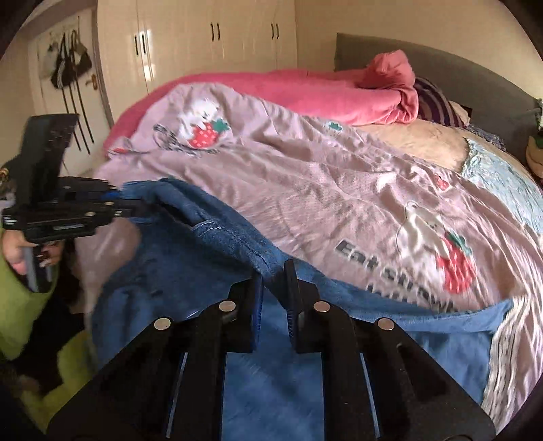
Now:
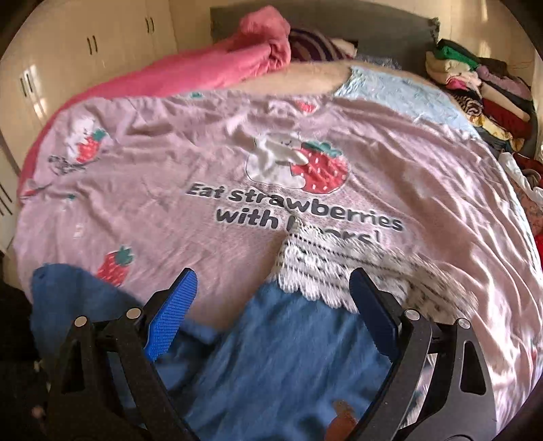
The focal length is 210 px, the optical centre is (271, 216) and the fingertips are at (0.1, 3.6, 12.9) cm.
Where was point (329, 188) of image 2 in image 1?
[460, 291]
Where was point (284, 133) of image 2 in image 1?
[429, 212]
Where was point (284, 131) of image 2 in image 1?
[428, 210]
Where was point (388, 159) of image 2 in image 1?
[503, 272]
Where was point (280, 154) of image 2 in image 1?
[427, 238]
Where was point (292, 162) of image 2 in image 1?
[437, 252]
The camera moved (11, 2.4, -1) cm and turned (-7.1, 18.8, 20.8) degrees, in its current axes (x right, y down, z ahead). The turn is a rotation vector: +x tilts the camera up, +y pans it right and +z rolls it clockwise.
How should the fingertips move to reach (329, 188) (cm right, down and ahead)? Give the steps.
In image 1: (460, 291)
Lens distortion: too large to triangulate
Depth by eye ≈ 24.8 cm
Right of the camera ≈ 7.1 cm
Down from the camera ≈ -3.4 cm
From the fingertips = (right, down, depth) - fingertips = (7.1, -3.4, 24.8) - (0.1, 3.6, 12.9) = (7.0, -7.0, 11.9) cm
Is that point where the fingertips would close? no
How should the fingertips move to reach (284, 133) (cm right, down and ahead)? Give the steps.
In image 1: (429, 212)
Lens distortion: too large to triangulate
Depth by eye ≈ 32.6 cm
Right of the camera ≈ 2.2 cm
Down from the camera ≈ -13.8 cm
From the fingertips = (right, down, depth) - fingertips = (2.2, -13.8, 32.6) - (0.1, 3.6, 12.9) = (2.1, -17.4, 19.7) cm
Is that point where the fingertips would close? no
